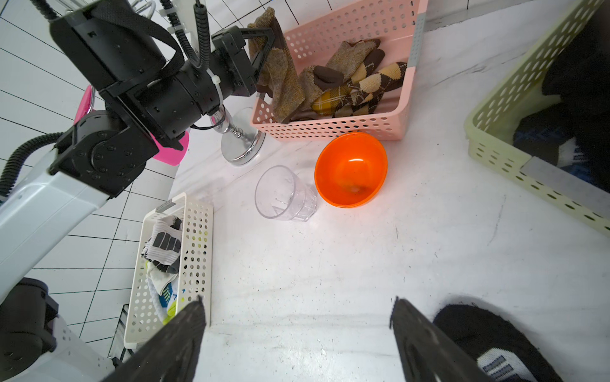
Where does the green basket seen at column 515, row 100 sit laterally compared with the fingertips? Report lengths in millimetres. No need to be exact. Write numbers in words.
right by two hundred sixty-two millimetres

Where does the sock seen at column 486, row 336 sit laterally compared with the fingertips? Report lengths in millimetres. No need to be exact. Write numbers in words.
right by two hundred one millimetres

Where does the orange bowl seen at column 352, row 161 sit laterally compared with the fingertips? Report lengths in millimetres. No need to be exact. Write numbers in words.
right by ninety-one millimetres

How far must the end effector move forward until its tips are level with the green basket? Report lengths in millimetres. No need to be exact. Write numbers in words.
two hundred fourteen millimetres

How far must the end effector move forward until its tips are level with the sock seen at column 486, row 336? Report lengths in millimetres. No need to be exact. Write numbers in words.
seventy-seven millimetres

